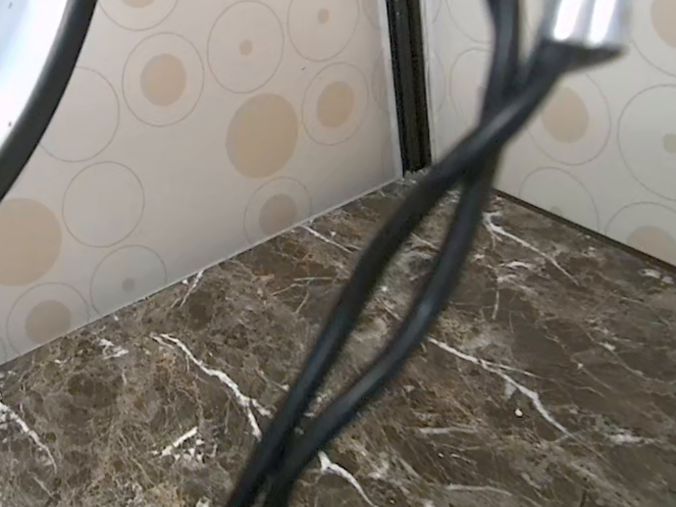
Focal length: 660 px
Along the viewing direction, how far away is the surface at (360, 182)? Tell me briefly. 97 centimetres or so.
Give me the depth of the surface at (602, 284). Tell me briefly. About 70 centimetres.
Using depth, how far is the surface at (602, 284) from the surface at (148, 255)? Answer in a sentence. I get 49 centimetres.
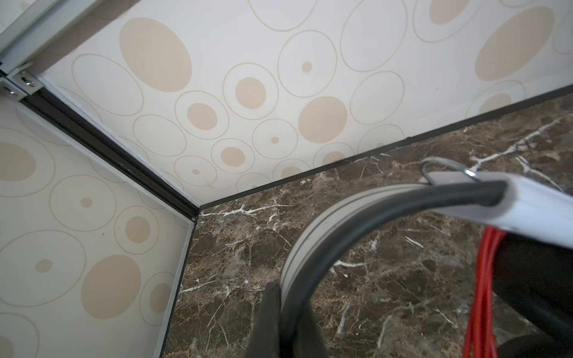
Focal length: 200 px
Along the viewing direction, how far away is the surface at (101, 108)? Tell me briefly. 38 centimetres or so.
Give me the depth of the surface at (412, 296). Tell me briefly. About 28 centimetres.
Using depth, how far is the surface at (328, 26) from the surface at (81, 242)? Answer in a sentence. I get 54 centimetres.
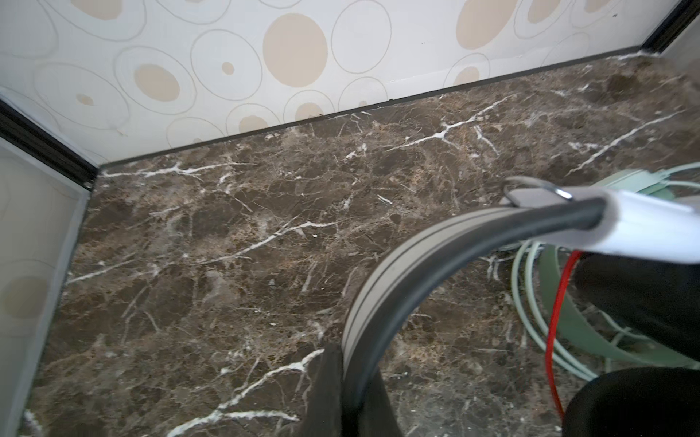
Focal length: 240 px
Along the viewing direction, how far away is the surface at (613, 246)? Tell me briefly. 7 centimetres or so.
Give me the depth of the surface at (307, 70). Tell me briefly. About 42 centimetres.
Using depth, how far is the surface at (527, 92) from the surface at (143, 239)? Answer in a sentence. I get 70 centimetres.
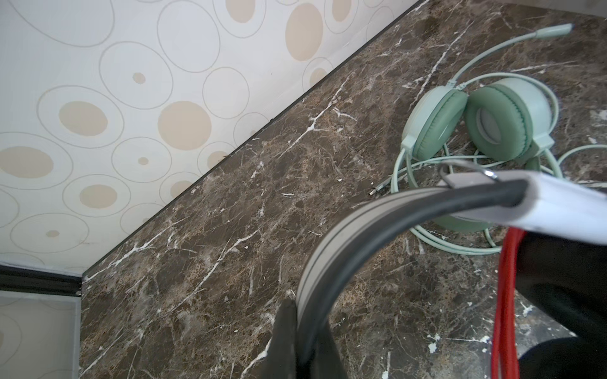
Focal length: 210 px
Along the viewing direction, how far away is the surface at (310, 290)? Tell me briefly. 7 centimetres or so.
Give me the depth of the surface at (524, 304). Tell me briefly. About 24 centimetres.
Using depth, how far is the surface at (524, 304) from the surface at (195, 257)? Answer in a sentence. I get 49 centimetres.
